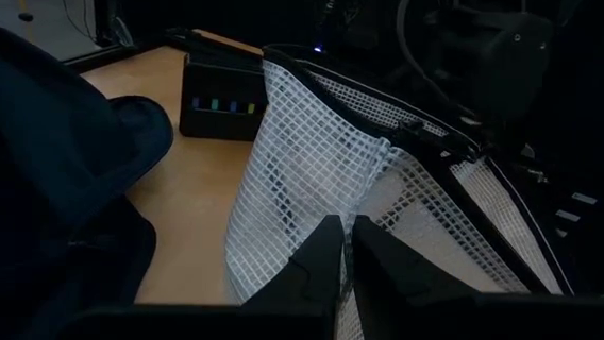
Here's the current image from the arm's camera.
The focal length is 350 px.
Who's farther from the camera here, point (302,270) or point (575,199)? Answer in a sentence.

Comparing how far point (302,270) and point (575,199) are from the camera, the farther is point (575,199).

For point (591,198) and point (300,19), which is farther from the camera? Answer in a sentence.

Given point (591,198) and point (300,19), the farther one from the lens is point (300,19).

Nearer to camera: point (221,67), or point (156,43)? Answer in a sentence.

In the depth comparison of point (221,67) and point (156,43), the closer one is point (221,67).

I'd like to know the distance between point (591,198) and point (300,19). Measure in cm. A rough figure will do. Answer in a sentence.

From point (591,198) to point (300,19) it is 113 centimetres.

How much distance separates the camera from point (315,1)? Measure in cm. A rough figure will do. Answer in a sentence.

The camera is separated from point (315,1) by 135 centimetres.

